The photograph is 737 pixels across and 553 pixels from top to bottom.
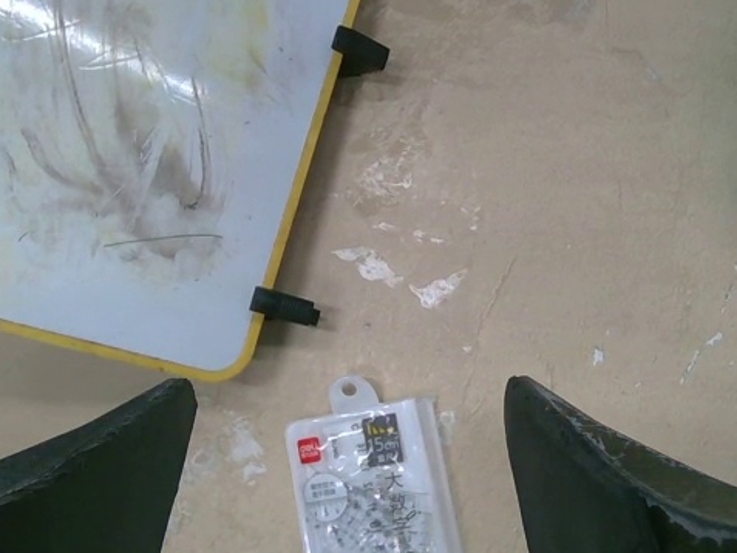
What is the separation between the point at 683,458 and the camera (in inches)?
10.79

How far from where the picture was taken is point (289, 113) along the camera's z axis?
324 millimetres

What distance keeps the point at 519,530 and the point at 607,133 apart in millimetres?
206

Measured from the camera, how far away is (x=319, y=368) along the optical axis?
32.8 centimetres

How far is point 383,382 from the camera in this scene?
0.317 m

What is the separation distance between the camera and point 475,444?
0.982 ft

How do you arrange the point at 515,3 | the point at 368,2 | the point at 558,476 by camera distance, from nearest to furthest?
1. the point at 558,476
2. the point at 515,3
3. the point at 368,2

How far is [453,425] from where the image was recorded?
0.304 metres

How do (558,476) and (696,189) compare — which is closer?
(558,476)

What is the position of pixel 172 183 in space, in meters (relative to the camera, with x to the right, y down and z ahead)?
(-0.098, -0.046, 0.302)

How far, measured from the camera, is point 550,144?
0.319 meters

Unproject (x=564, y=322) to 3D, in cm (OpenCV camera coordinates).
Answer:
(9.9, 2.3, 30.0)

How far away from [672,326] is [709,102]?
11.7 cm

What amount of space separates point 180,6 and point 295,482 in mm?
251

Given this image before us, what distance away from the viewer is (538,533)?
0.117 metres

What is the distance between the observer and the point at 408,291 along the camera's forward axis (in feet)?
1.061

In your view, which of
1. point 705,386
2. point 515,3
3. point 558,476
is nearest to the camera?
point 558,476

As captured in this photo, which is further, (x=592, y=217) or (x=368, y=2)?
(x=368, y=2)

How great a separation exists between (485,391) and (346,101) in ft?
0.604

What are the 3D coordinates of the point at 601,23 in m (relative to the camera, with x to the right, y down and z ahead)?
(0.127, -0.137, 0.325)

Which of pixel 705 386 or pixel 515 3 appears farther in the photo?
pixel 515 3

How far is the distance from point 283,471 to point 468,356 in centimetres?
11.7

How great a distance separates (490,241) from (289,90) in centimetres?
13.4
